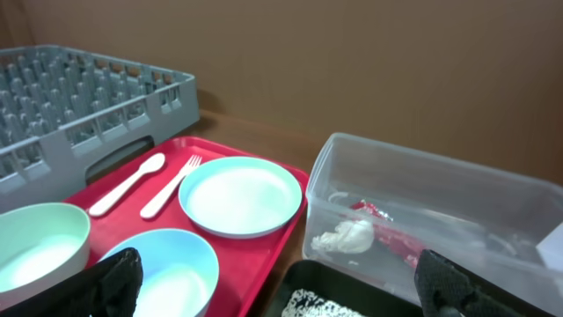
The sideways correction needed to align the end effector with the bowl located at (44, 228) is 11 inches left.
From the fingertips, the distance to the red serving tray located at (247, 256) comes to 11 inches.
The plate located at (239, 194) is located 14 inches from the end effector's fingertips.
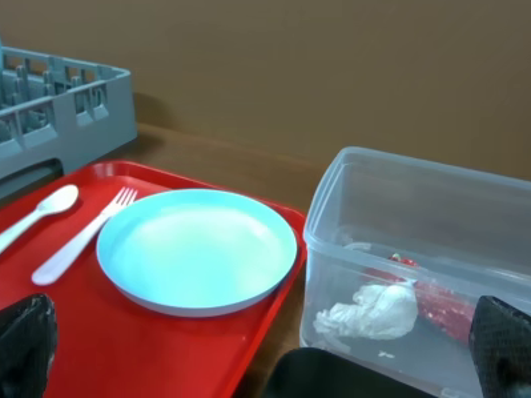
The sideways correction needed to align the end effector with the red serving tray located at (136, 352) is 4 inches left.
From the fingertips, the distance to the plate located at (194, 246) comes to 13 inches.
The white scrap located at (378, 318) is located 8 inches from the end effector's fingertips.
